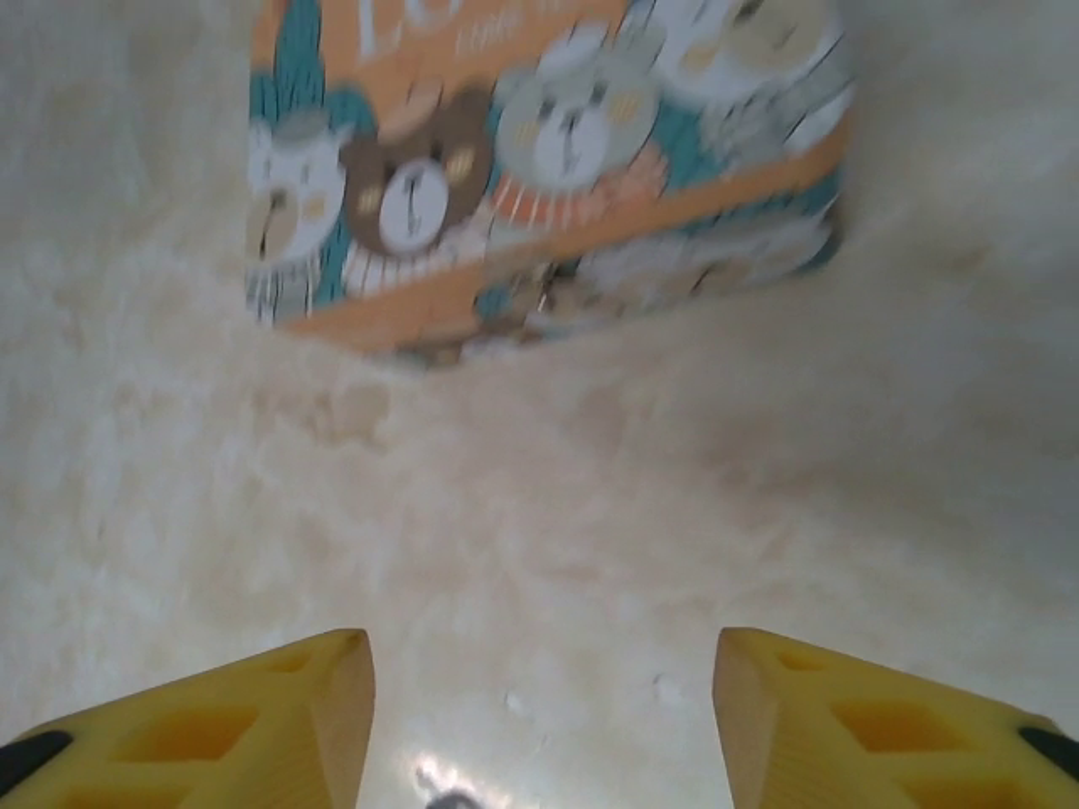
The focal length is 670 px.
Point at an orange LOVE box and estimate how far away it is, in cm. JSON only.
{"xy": [484, 176], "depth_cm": 17.4}
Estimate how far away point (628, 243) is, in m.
0.173
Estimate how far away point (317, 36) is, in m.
0.215
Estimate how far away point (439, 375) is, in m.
0.256
